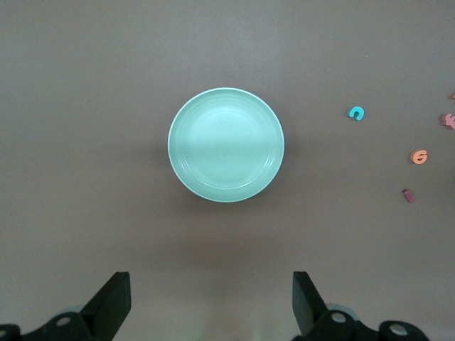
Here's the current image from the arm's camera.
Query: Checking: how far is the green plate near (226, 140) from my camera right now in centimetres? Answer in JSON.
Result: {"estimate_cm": 48.5}
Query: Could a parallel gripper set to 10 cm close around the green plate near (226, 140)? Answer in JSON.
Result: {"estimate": false}
